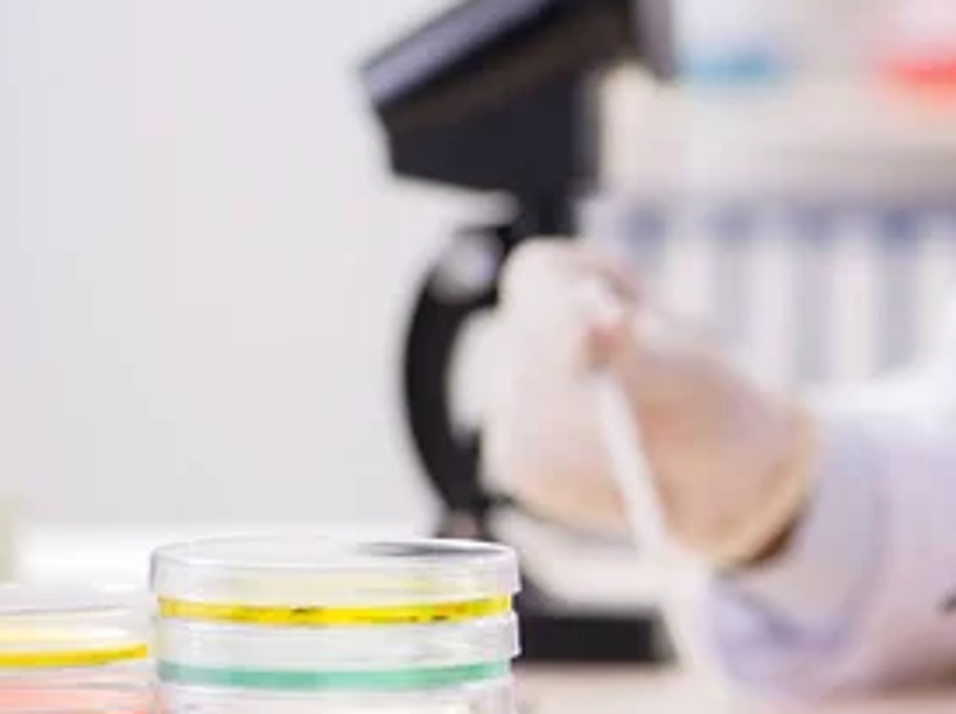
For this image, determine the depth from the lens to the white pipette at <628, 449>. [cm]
153.0 cm.
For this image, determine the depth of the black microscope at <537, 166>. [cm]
165.5 cm.
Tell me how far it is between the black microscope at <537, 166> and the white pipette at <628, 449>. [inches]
6.9 in.
